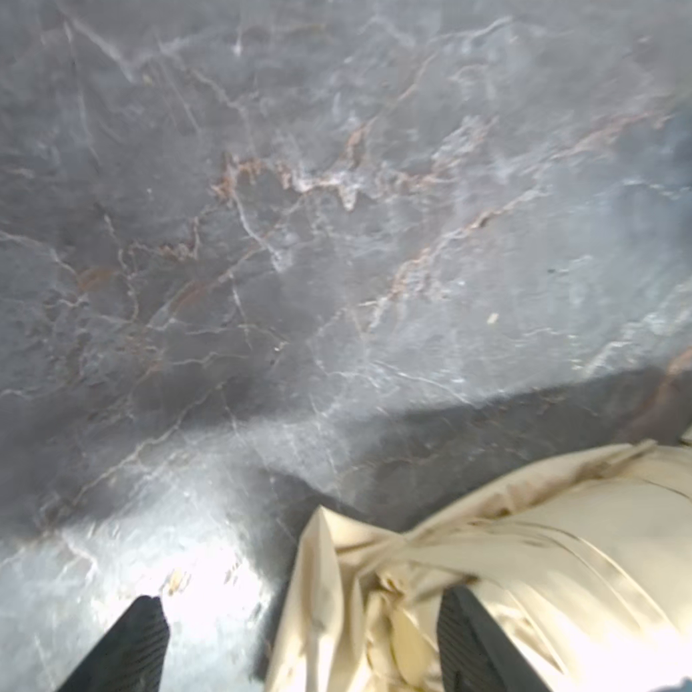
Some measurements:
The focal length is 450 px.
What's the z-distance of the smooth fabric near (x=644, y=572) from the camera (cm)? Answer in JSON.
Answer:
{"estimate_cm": 12.4}
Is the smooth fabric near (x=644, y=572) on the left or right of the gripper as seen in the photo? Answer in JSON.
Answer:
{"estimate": "right"}
